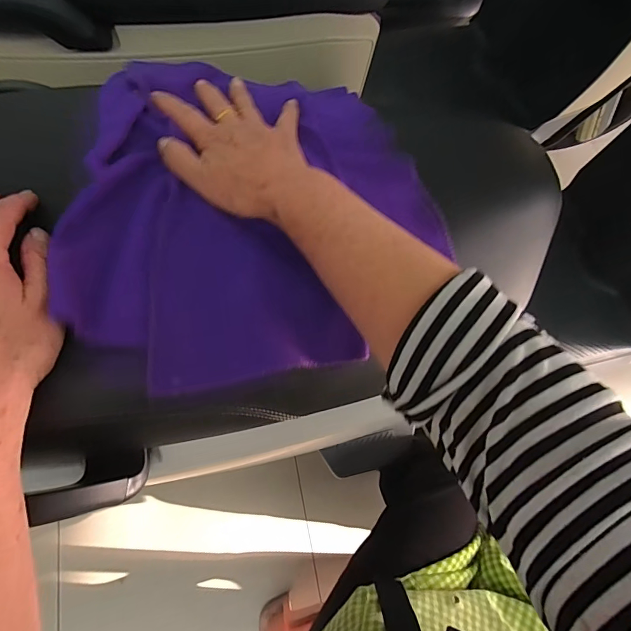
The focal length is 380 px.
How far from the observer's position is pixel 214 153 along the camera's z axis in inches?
11.52

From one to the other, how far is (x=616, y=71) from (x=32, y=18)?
3.265ft

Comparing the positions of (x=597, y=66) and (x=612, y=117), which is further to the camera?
(x=612, y=117)

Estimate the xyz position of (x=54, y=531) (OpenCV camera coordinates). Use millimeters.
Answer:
(-637, 527, 935)

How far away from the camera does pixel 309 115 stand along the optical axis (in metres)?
0.357

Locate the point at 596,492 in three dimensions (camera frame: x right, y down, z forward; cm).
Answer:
(11.9, 7.5, 16.2)

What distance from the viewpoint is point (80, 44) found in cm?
48.2

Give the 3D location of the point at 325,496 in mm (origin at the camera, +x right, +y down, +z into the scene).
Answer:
(27, 461, 975)

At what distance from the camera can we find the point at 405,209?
32.1 cm

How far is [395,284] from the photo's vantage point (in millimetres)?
224

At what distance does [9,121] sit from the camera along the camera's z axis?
0.426 meters

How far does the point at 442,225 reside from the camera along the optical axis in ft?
1.066

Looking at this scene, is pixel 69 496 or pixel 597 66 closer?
pixel 69 496

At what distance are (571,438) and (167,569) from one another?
1.057 m

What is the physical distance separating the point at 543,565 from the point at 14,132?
60.6 cm

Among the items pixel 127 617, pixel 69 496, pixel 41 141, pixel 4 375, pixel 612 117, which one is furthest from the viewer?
pixel 612 117

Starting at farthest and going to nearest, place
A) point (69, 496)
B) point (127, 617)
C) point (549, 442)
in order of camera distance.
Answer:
point (127, 617), point (69, 496), point (549, 442)

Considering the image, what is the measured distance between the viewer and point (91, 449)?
1.116 feet

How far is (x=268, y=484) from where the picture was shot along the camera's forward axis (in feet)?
3.270

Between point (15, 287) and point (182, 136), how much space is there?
6.58 inches

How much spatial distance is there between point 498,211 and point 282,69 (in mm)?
501

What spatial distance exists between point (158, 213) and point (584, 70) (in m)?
0.899

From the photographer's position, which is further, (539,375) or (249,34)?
(249,34)
